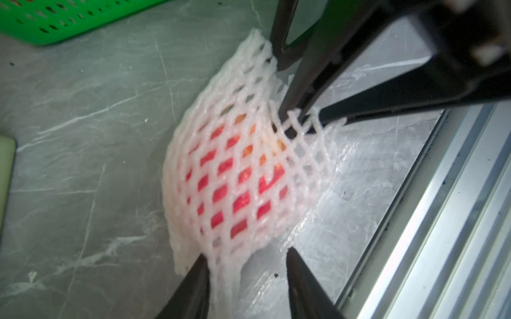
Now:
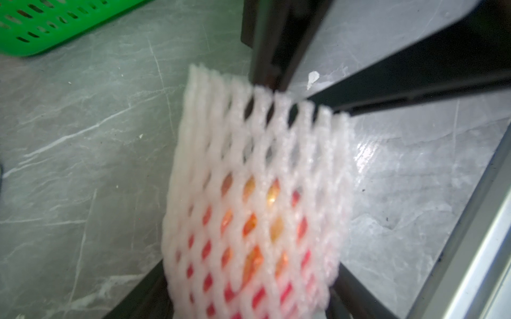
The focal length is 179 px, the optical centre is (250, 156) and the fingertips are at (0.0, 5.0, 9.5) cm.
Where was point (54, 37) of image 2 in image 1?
[70, 30]
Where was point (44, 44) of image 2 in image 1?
[60, 36]
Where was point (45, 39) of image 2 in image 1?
[62, 31]
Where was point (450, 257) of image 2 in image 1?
[392, 226]
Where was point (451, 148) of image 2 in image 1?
[393, 140]
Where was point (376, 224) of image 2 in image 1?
[336, 196]
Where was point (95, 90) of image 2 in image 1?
[106, 78]
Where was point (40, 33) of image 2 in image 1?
[60, 26]
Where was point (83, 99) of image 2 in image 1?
[94, 86]
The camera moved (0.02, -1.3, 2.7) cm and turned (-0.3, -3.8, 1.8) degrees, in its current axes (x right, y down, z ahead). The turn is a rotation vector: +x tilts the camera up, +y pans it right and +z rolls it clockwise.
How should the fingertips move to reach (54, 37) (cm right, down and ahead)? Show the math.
In image 1: (70, 30)
Lens distortion: small
Without the rotation = (70, 30) rotated by (0.3, 3.8, -1.8) degrees = (88, 42)
Disparity in x = 88 − 54 = 34 px
Pixels from centre = 88 − 250 = -162 px
Depth = (focal length × move right − pixels from centre × move ahead) / disparity = (179 × 0.02 − (-162) × 2.7) / 34 = (3.58 − (-437.4)) / 34 = 440.98 / 34 = 13.0 cm
Right of the camera ≈ -14.3 cm
Down from the camera ≈ -8.1 cm
From the fingertips = (right, down, depth) − fingertips = (-14.3, -8.1, 13.0) − (0.0, 5.0, 9.5) = (-14.3, -13.1, 3.5) cm
Is that point where the fingertips would close? no
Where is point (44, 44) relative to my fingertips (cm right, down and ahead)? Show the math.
In image 1: (60, 36)
Lens distortion: small
Without the rotation = (60, 36) rotated by (0.3, 3.8, -1.8) degrees = (80, 48)
Disparity in x = 80 − 44 = 36 px
Pixels from centre = 80 − 250 = -170 px
Depth = (focal length × move right − pixels from centre × move ahead) / disparity = (179 × 0.02 − (-170) × 2.7) / 36 = (3.58 − (-459)) / 36 = 462.58 / 36 = 12.8 cm
Right of the camera ≈ -14.8 cm
Down from the camera ≈ -7.5 cm
From the fingertips = (right, down, depth) − fingertips = (-14.8, -7.5, 12.8) − (0.0, 5.0, 9.5) = (-14.8, -12.5, 3.3) cm
Is that point where the fingertips would close? no
